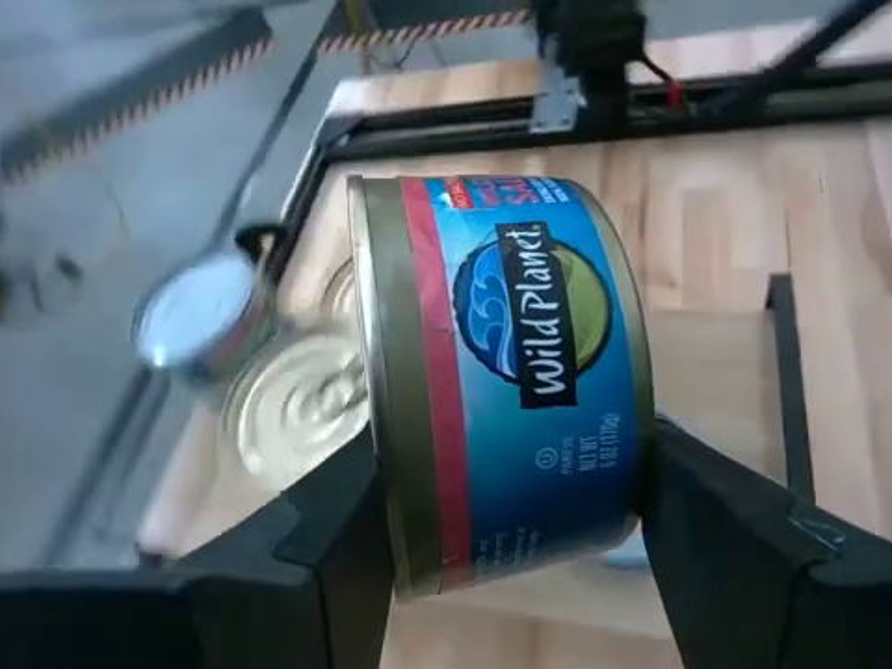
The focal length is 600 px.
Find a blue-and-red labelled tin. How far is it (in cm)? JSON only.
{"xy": [506, 350], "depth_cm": 8.5}
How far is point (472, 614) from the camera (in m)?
0.46
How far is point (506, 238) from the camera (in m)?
0.09
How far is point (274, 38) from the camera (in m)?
2.87
